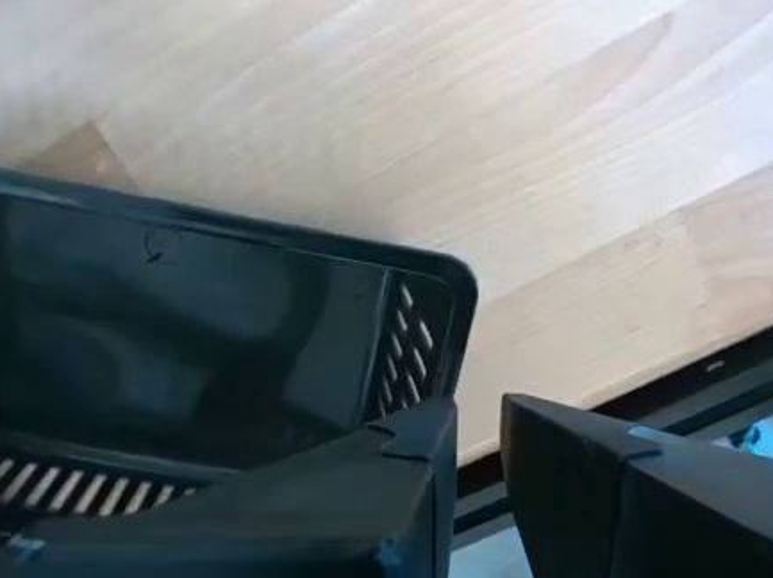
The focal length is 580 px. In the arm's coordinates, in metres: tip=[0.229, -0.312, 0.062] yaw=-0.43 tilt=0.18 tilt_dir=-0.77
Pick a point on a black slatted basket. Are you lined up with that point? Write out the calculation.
Black slatted basket: pixel (145, 354)
Going straight down, the gripper lands at: (414, 299)
Gap right in the picture: about -0.084 m
Gap up in the picture: about -0.021 m
Picture right, in the arm's axes = (cos(yaw), sin(yaw)) = (cos(-0.43), sin(-0.43)) = (0.909, -0.417)
Picture up, in the arm's axes = (-sin(yaw), cos(yaw)) = (0.417, 0.909)
Move = gap right * picture right + gap up * picture up = -0.084 * (0.909, -0.417) + (-0.021) * (0.417, 0.909) = (-0.085, 0.016) m
Target = tip + move = (0.229, -0.312) + (-0.085, 0.016) = (0.144, -0.296) m
Distance to move = sqrt((-0.085)^2 + 0.016^2) = 0.086 m
Lined up (within 0.02 m)? 0.086 >= 0.02, so no
